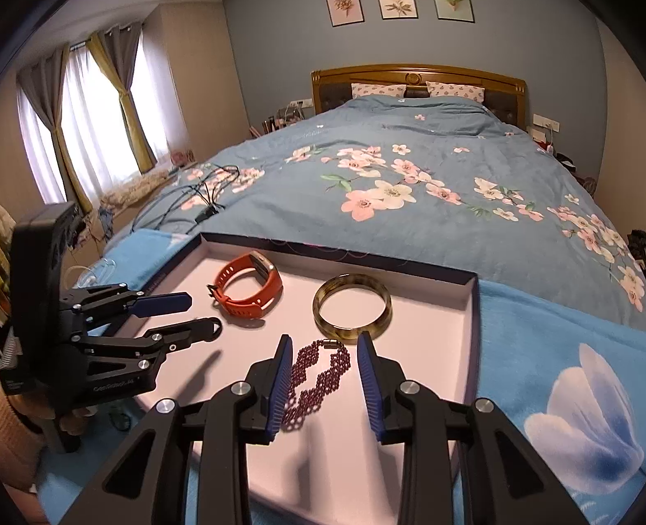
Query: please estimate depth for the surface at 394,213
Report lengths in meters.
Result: 0.412 meters
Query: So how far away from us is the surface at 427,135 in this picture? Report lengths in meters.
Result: 0.964 meters
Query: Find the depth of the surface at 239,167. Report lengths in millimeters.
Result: 946 millimeters
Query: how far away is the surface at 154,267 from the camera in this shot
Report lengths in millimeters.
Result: 285 millimeters
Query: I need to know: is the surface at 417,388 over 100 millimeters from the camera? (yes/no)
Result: no
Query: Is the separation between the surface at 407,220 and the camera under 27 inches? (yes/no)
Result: yes
